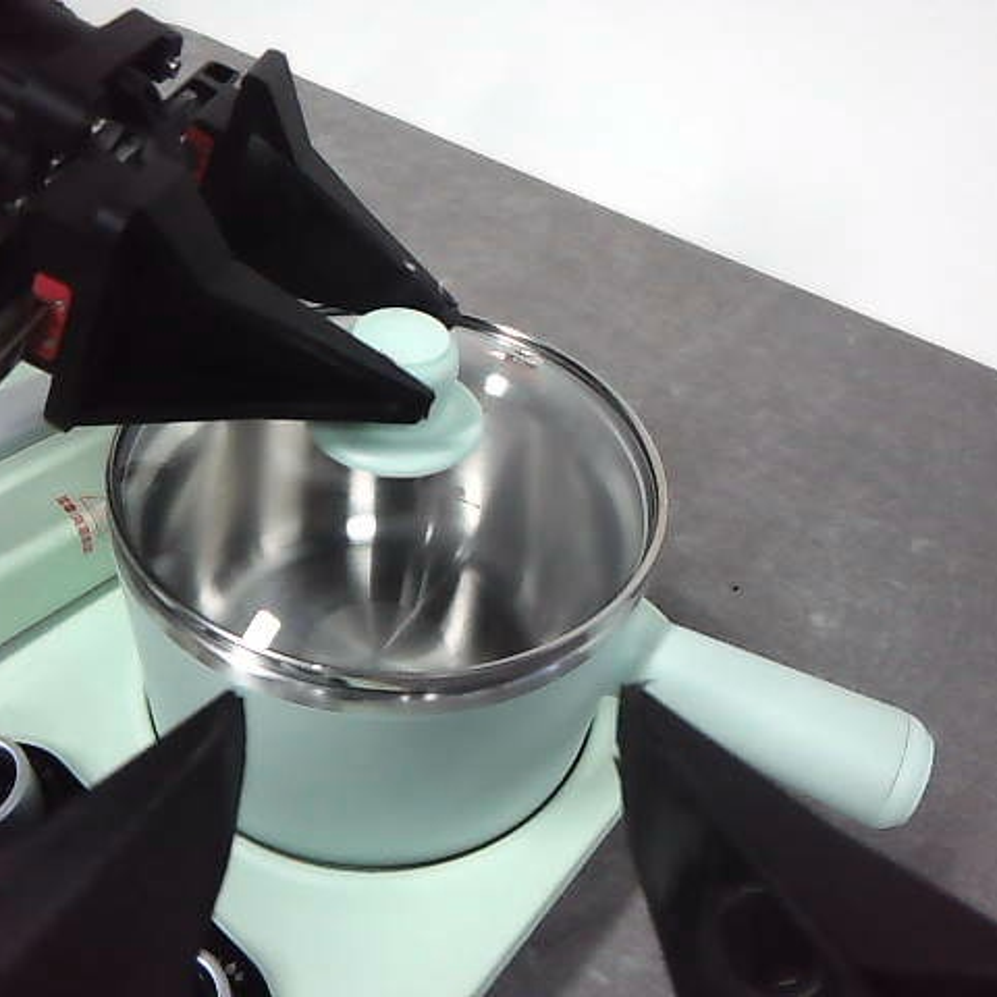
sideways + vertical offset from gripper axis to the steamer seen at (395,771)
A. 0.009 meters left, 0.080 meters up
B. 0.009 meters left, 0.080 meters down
B
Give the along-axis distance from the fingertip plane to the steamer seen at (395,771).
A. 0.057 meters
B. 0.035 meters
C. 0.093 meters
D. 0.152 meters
C
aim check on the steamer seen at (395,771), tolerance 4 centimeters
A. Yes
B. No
B
